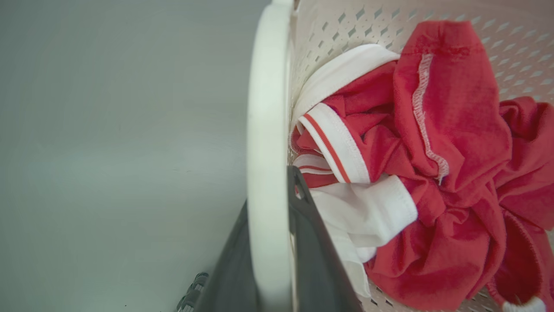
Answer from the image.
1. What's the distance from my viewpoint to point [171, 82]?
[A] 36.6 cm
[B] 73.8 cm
[A]
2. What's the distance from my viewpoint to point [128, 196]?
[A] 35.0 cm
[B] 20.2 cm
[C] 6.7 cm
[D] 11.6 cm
[A]
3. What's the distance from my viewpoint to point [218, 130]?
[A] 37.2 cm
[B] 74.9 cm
[A]
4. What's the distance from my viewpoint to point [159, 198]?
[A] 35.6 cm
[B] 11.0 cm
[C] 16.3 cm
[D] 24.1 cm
[A]
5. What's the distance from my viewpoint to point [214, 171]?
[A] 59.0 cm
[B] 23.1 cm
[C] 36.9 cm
[C]
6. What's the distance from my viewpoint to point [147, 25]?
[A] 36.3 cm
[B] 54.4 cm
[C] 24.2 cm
[A]
